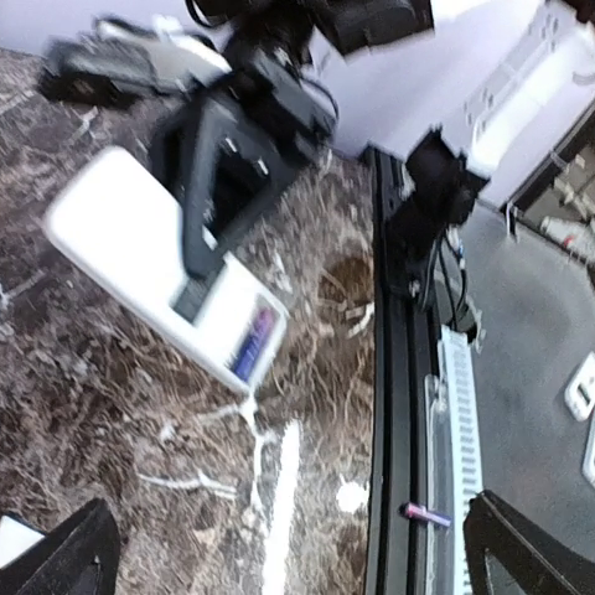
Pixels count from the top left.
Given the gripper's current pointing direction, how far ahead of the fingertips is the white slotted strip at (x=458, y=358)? 31.3 centimetres.
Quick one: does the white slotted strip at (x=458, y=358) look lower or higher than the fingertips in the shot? Higher.
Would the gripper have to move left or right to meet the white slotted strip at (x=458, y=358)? Right.
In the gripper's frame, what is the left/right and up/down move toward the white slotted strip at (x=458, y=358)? Right 18.7 centimetres / down 15.0 centimetres.
